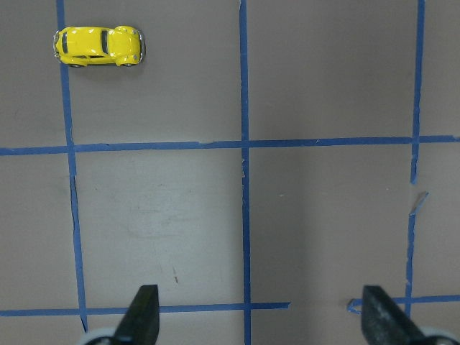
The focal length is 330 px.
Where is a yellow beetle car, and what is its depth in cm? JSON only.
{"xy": [80, 47], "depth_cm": 41.7}
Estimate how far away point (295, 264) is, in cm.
49.1
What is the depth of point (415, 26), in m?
0.45
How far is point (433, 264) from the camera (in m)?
0.50
